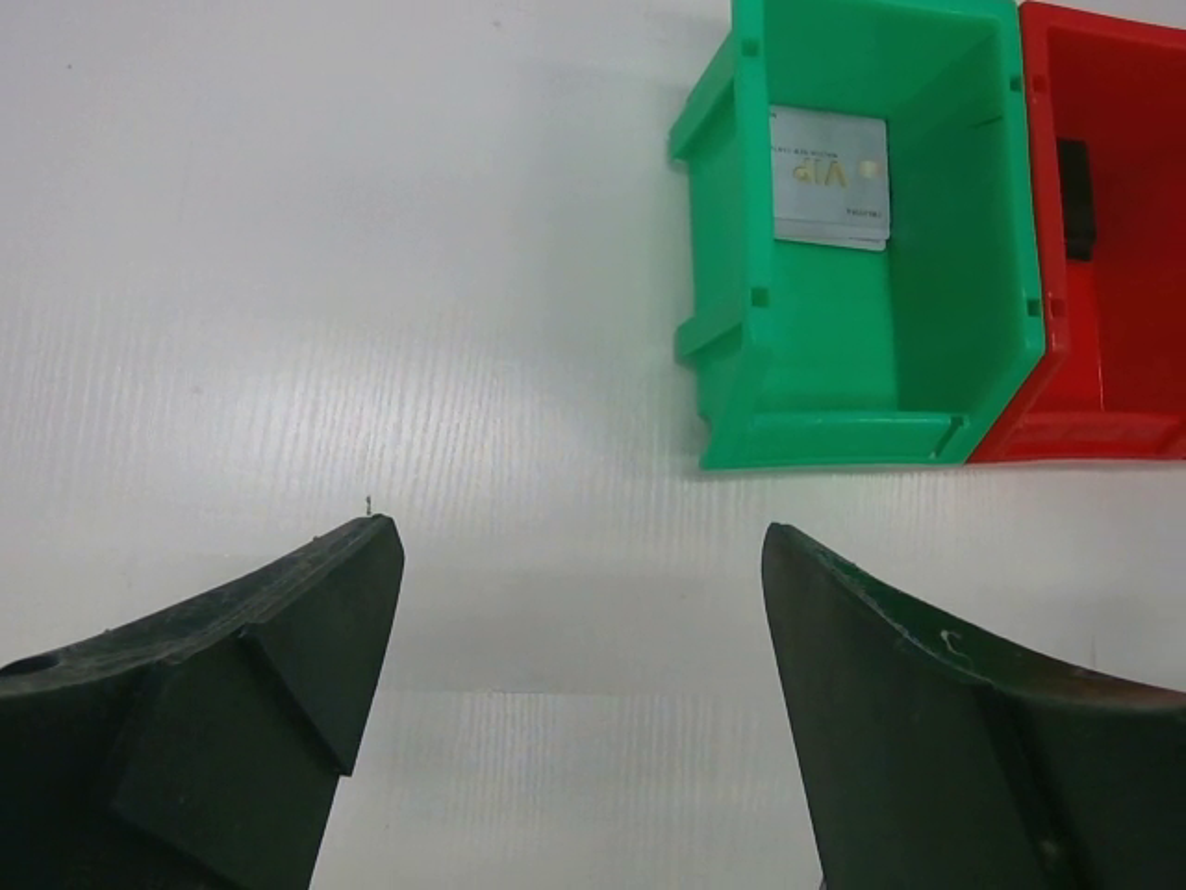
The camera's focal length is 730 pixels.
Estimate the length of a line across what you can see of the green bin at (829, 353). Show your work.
Actual size ≈ 12.9 cm
Opposite edges: (693, 237), (1032, 224)
Size in the image = √((1032 - 693)² + (237 - 224)²) = 339 px
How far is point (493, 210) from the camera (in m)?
0.306
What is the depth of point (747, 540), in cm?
31.8
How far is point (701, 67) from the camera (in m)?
0.333
